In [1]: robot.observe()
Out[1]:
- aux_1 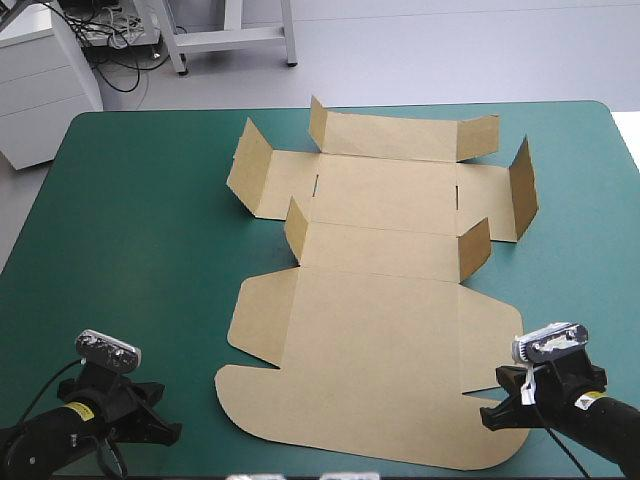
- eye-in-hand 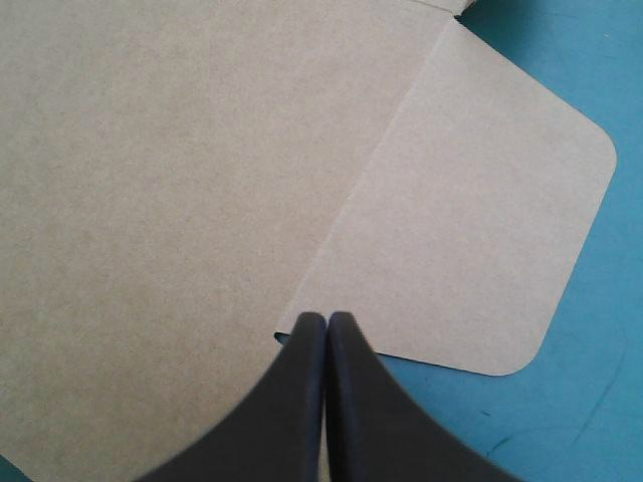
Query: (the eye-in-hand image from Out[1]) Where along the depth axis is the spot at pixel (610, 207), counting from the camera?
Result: Approx. 8.4 inches
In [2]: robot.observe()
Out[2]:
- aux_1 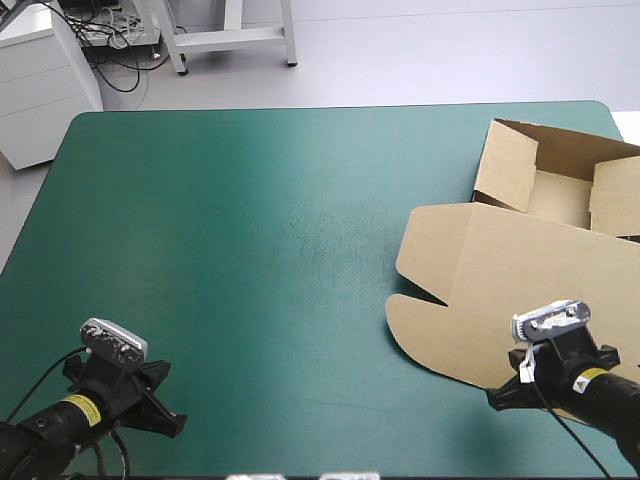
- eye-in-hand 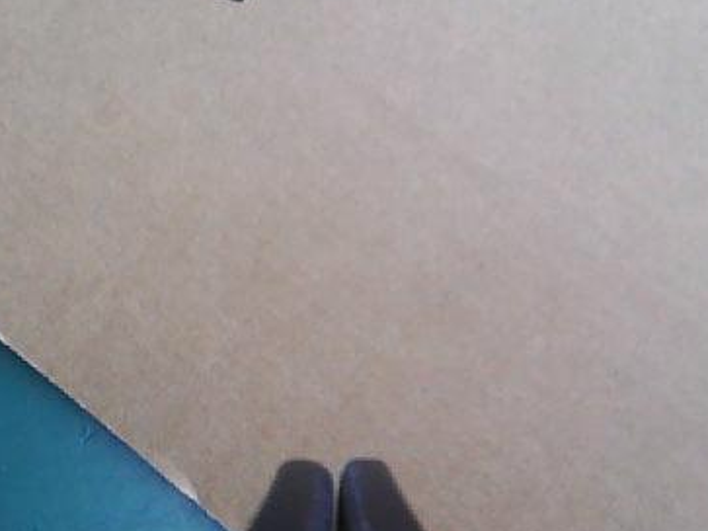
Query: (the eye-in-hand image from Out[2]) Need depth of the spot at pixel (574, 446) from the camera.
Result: Approx. 8.6 inches
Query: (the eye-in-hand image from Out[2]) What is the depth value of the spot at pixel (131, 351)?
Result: Approx. 8.8 inches
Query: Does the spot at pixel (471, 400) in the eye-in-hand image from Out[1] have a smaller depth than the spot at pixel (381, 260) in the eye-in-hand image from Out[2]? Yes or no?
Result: Yes
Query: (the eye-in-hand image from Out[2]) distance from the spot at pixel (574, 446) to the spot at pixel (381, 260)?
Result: Approx. 2.4 inches
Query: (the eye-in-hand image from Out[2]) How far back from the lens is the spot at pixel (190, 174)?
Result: Approx. 9.2 inches
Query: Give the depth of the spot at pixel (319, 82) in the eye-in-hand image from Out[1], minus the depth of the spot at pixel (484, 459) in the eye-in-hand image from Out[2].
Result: 1.3 inches
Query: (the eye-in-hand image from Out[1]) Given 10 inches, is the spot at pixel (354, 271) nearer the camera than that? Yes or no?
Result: Yes
